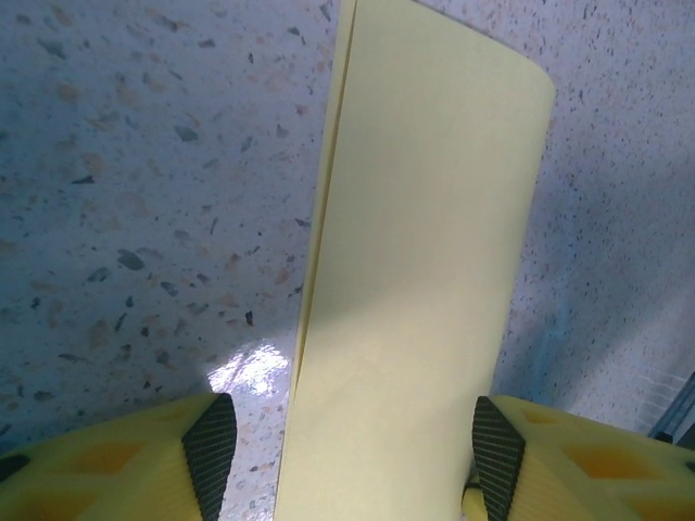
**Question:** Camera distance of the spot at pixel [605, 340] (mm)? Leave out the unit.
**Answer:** 263

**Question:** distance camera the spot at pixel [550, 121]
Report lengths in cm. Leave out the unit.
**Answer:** 17.0

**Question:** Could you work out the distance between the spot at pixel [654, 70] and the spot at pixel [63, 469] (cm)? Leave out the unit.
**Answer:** 30.5

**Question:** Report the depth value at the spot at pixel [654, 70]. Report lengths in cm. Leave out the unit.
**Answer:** 23.3

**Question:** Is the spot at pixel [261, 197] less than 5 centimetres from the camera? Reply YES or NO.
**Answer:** NO

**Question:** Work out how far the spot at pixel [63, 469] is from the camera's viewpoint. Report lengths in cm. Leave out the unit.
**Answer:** 6.1

